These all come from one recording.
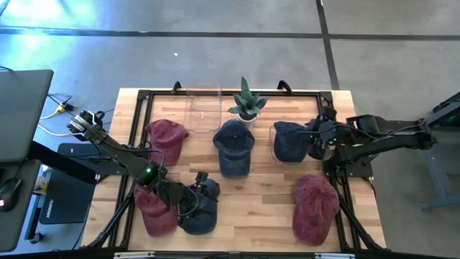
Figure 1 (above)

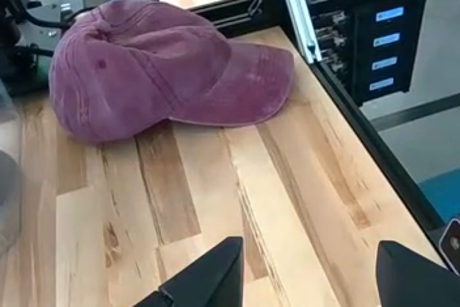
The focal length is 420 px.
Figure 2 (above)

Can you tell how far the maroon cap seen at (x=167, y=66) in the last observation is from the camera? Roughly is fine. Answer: roughly 44 centimetres
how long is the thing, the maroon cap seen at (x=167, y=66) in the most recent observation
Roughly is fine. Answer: roughly 26 centimetres
